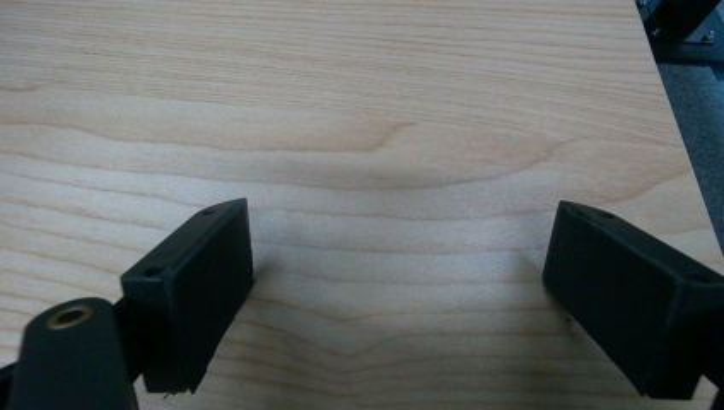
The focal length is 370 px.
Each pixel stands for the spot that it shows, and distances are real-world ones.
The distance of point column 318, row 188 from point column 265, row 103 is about 0.040 metres.
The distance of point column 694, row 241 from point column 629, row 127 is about 0.042 metres.
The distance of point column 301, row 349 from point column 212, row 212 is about 0.041 metres.
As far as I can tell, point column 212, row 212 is 0.078 metres from the camera.
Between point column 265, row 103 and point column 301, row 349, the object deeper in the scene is point column 265, row 103.
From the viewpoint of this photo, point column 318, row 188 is 0.114 metres away.
